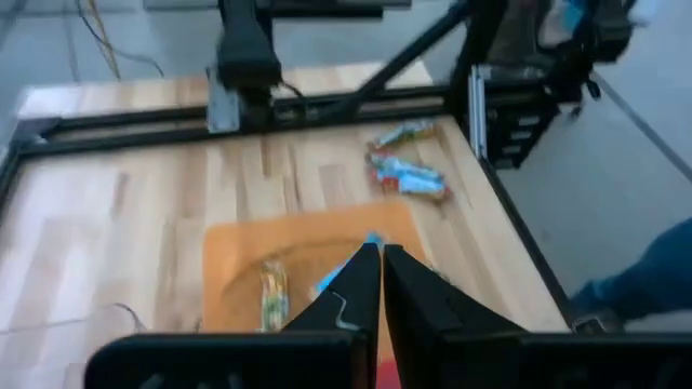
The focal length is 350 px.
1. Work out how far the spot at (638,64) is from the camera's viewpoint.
about 233.5 centimeters
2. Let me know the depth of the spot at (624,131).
about 196.6 centimeters
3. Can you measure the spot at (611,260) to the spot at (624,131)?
about 91.6 centimeters
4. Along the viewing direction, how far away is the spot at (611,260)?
about 148.8 centimeters
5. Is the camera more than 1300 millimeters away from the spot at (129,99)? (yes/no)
no
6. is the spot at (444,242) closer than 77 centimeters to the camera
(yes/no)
yes
